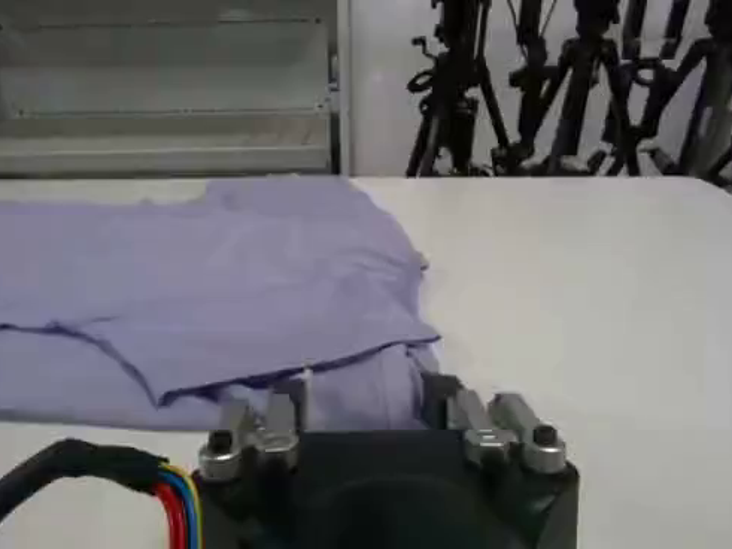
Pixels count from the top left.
What distance separates pixel (67,164) from the camera? I need it in cm. Roughly is fine. Digits only.
Answer:
98
Compute the depth difference, pixel (364,100) minus pixel (652,516). I need it in cm. Roughly is fine. Digits only.
Answer:
105
how far away is pixel (403,44) from the camera in this shot
I need it in cm. Roughly is fine. Digits only.
Answer:
119
Find the depth of pixel (288,290). I need it in cm. Roughly is fine. Digits only.
Answer:
34
How far is pixel (529,246) from where the picture was taken? I need it in cm. Roughly is fine. Digits only.
Answer:
41
Tell me how far into the scene pixel (535,88) sits, measured from the camera. I need it in cm. Roughly is fine. Digits only.
Answer:
100
Give me the direct distance from pixel (364,100) to pixel (67,164). I need it in cm. Roughly is fine. Digits only.
Answer:
69
